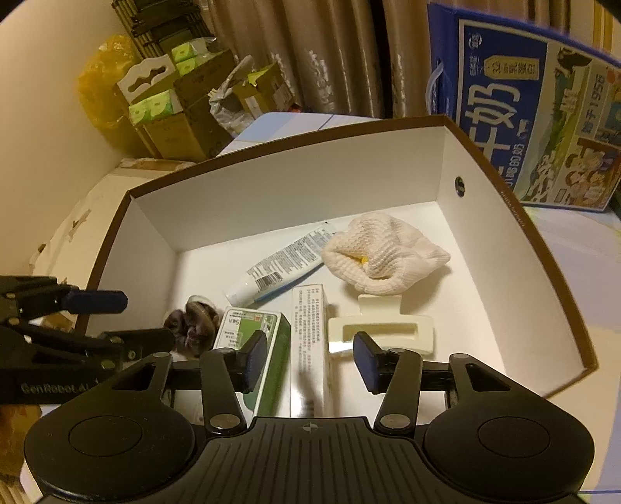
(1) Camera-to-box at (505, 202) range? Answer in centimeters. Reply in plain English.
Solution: 17.1 cm, roughly.
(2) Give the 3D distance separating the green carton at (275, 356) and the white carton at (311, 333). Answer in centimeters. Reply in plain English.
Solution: It's about 3.8 cm.
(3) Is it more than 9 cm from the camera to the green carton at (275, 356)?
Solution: yes
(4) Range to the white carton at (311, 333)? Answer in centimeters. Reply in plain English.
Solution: Maybe 22.1 cm.
